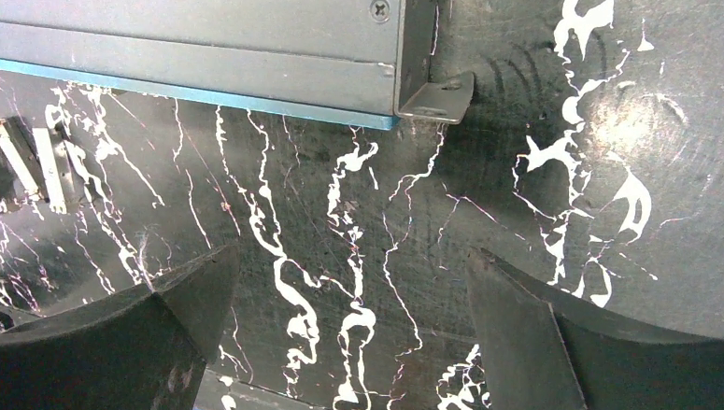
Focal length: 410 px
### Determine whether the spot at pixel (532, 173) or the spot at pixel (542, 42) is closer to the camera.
The spot at pixel (542, 42).

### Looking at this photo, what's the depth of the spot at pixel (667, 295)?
7 inches.

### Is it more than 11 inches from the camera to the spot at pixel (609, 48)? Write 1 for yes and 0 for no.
0

